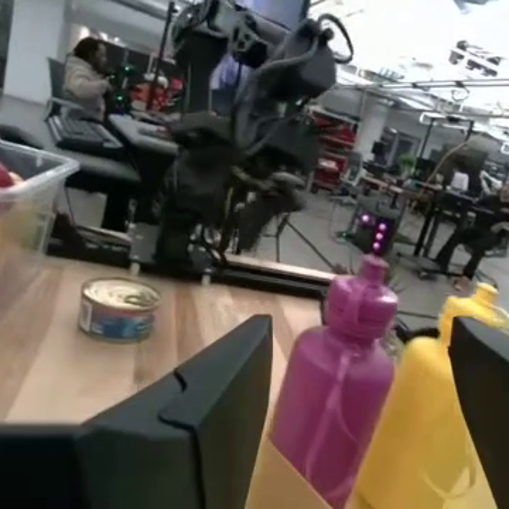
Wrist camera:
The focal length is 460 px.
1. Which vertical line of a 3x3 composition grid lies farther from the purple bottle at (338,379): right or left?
Left.
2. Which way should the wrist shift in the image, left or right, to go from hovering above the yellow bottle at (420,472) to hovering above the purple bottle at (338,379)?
Left.
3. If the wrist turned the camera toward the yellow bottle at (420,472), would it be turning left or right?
Right.
